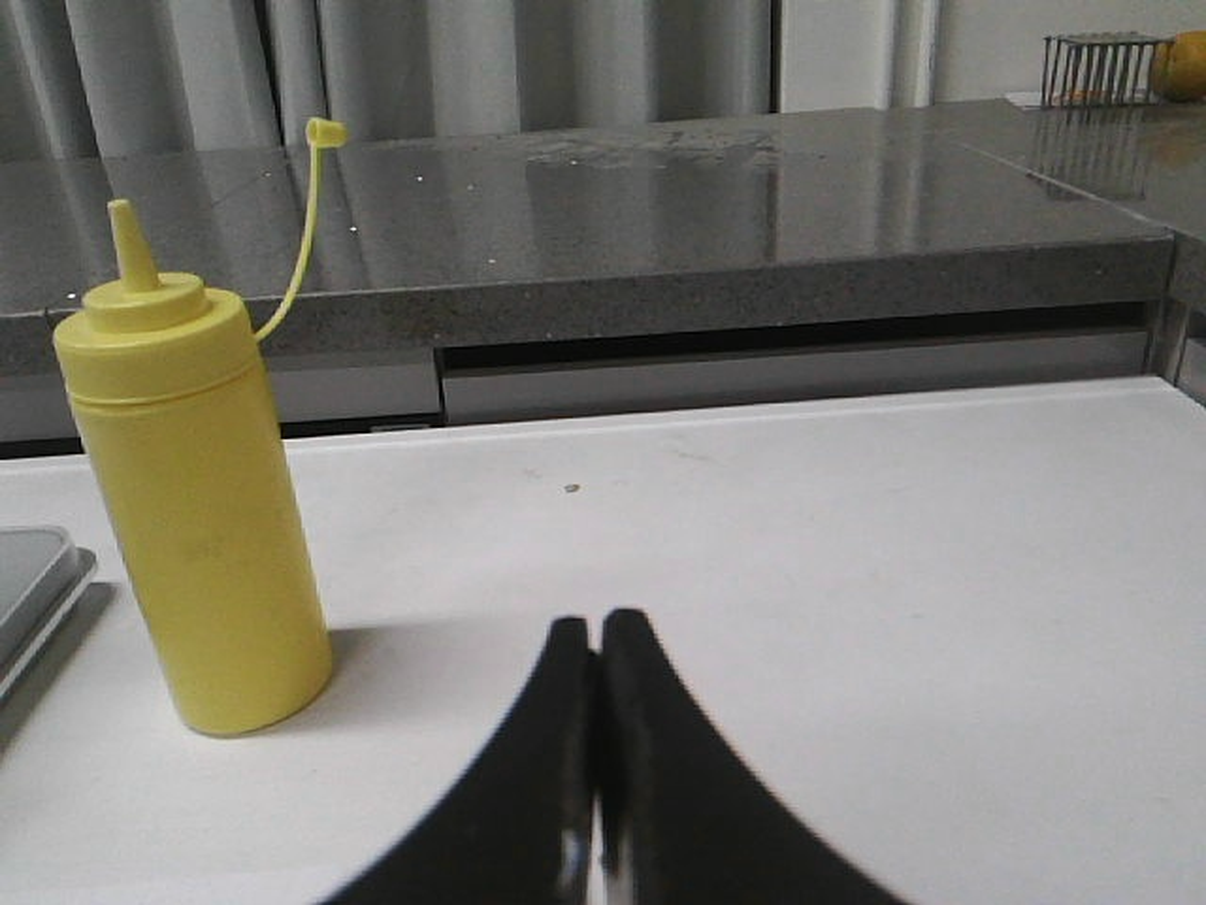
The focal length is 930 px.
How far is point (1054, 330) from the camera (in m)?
0.608
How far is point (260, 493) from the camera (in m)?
0.335
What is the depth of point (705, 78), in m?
1.153
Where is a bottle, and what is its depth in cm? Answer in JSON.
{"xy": [174, 410], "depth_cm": 30.7}
